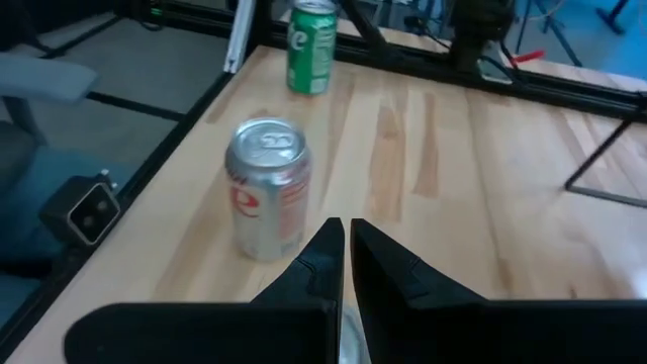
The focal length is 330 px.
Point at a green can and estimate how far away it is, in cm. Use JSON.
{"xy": [313, 19], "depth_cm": 41.3}
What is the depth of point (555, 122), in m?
0.52
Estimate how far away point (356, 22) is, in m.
0.53
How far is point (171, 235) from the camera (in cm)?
30.9
